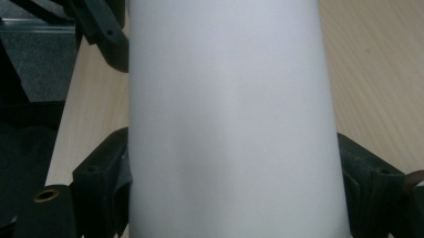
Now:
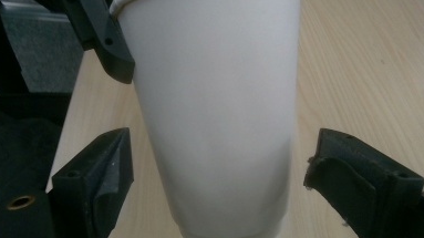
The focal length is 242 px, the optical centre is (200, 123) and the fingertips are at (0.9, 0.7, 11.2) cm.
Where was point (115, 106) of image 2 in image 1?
[107, 107]
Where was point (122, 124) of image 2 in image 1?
[113, 125]
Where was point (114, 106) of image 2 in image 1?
[106, 108]
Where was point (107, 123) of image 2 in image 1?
[100, 125]
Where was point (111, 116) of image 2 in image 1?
[103, 118]
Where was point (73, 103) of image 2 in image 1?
[67, 107]
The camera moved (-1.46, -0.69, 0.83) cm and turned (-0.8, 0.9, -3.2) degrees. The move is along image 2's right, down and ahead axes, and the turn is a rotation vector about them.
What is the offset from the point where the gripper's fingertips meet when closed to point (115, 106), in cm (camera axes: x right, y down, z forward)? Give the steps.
Match in image 1: (107, 107)
Lens distortion: small
Corrected for the turn = (107, 107) rotated by (0.8, -0.9, 3.2) degrees = (104, 98)
Shift in x = 104 - 115 = -11 px
Pixels from centre = 104 - 200 = -96 px
Depth = (focal length × move right - pixels from centre × move ahead) / shift = (242 × (-1.46) - (-96) × 0.83) / (-11) = (-353.32 - (-79.68)) / (-11) = -273.64 / (-11) = 24.9 cm
Right of the camera = (x - centre x) × depth / focal length = (115 - 200) × 24.9 / 242 = -8.7 cm
Down from the camera = (y - centre y) × depth / focal length = (106 - 123) × 24.9 / 242 = -1.7 cm
Offset = (right, down, depth) - fingertips = (-8.7, -1.7, 24.9) - (0.9, 0.7, 11.2) = (-9.6, -2.4, 13.7) cm
Between the fingers? no
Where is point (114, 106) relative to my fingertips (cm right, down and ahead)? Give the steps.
Match in image 1: (106, 108)
Lens distortion: small
Corrected for the turn = (106, 108) rotated by (0.8, -0.9, 3.2) degrees = (103, 99)
Shift in x = 103 - 114 = -11 px
Pixels from centre = 103 - 200 = -97 px
Depth = (focal length × move right - pixels from centre × move ahead) / shift = (242 × (-1.46) - (-97) × 0.83) / (-11) = (-353.32 - (-80.51)) / (-11) = -272.81 / (-11) = 24.8 cm
Right of the camera = (x - centre x) × depth / focal length = (114 - 200) × 24.8 / 242 = -8.8 cm
Down from the camera = (y - centre y) × depth / focal length = (106 - 123) × 24.8 / 242 = -1.7 cm
Offset = (right, down, depth) - fingertips = (-8.8, -1.7, 24.8) - (0.9, 0.7, 11.2) = (-9.7, -2.4, 13.6) cm
Between the fingers? no
